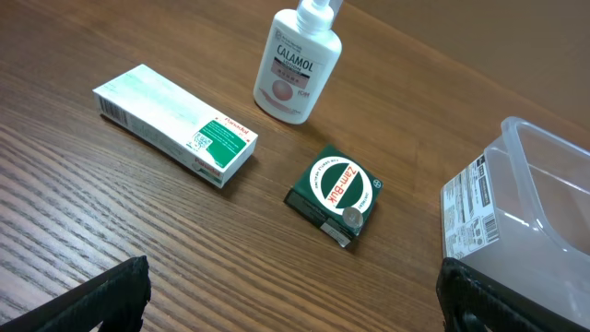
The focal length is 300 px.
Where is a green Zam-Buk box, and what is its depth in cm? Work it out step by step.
Location: (333, 195)
Opposite edges: (305, 171), (367, 218)
Apparent span = sqrt((367 - 305)^2 + (218 - 171)^2) = 78 px
Actual span: about 6.2 cm
Distance from the camera = focal length * actual span / apparent span = 300 * 6.2 / 78 = 23.8 cm
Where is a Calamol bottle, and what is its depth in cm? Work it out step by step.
Location: (304, 45)
Opposite edges: (266, 47), (332, 66)
Apparent span = sqrt((332 - 266)^2 + (66 - 47)^2) = 69 px
Actual span: about 6.0 cm
Distance from the camera = focal length * actual span / apparent span = 300 * 6.0 / 69 = 26.1 cm
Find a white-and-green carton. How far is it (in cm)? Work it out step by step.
Location: (142, 100)
Opposite edges: (110, 81), (242, 163)
Apparent span = sqrt((242 - 110)^2 + (163 - 81)^2) = 155 px
Actual span: about 12.2 cm
Distance from the camera = focal length * actual span / apparent span = 300 * 12.2 / 155 = 23.6 cm
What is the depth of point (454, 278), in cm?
8.6
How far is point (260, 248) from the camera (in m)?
0.221
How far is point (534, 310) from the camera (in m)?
0.062
